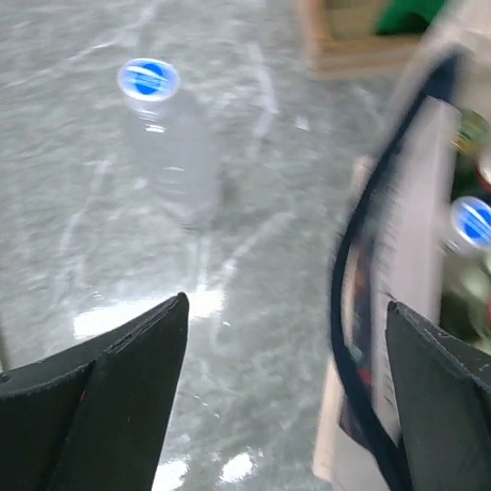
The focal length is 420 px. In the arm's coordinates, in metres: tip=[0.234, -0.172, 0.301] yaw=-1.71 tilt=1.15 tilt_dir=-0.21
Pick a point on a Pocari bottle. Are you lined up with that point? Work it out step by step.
Pocari bottle: at (169, 136)
Where the gripper would land, going straight down: (251, 347)
Error right in the picture ≈ -0.071 m
Error up in the picture ≈ 0.132 m
Picture right, in the arm's axes = (cos(yaw), sin(yaw)) = (cos(-1.71), sin(-1.71)) = (-0.139, -0.990)
Picture up, in the arm's axes = (-sin(yaw), cos(yaw)) = (0.990, -0.139)
Move = error right × picture right + error up × picture up = -0.071 × (-0.139, -0.990) + 0.132 × (0.990, -0.139) = (0.141, 0.052) m
New position = tip + move = (0.234, -0.172) + (0.141, 0.052) = (0.375, -0.120) m
Length of the move = √(0.141² + 0.052²) = 0.150 m
Lined up (within 0.02 m)? 0.150 ≥ 0.02, so no
